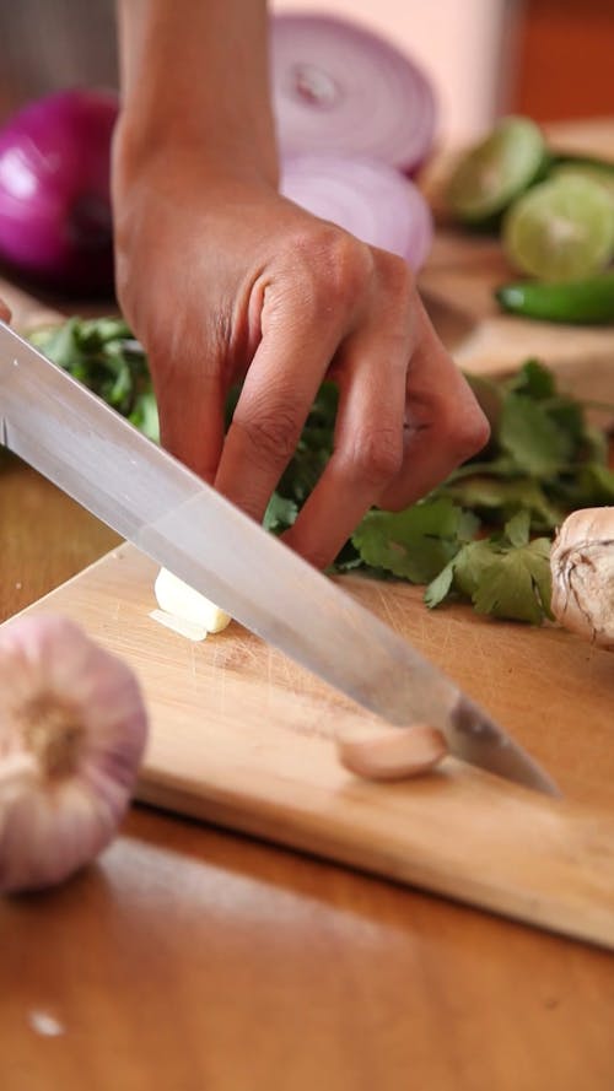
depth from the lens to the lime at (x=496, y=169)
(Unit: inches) About 31.5 inches.
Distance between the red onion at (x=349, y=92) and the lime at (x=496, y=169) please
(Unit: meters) About 0.082 meters.
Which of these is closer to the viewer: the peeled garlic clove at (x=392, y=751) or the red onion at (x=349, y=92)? The peeled garlic clove.
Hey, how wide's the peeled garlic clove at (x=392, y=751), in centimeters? About 1.2 centimeters.
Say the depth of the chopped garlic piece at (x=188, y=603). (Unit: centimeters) About 51.8 centimeters.
